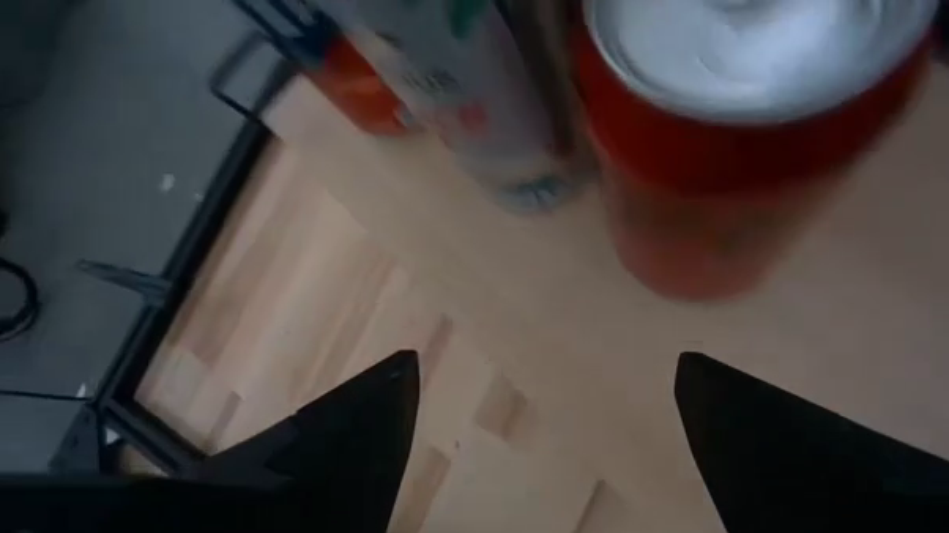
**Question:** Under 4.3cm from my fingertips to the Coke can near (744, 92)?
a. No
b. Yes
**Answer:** a

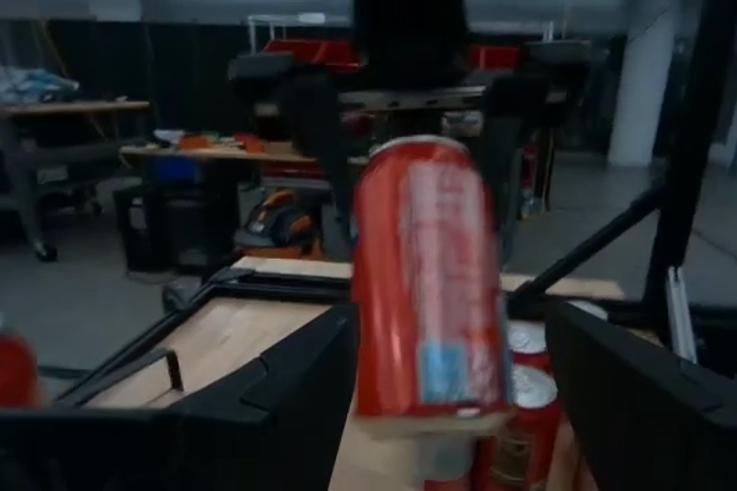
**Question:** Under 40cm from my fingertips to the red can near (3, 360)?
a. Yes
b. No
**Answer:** a

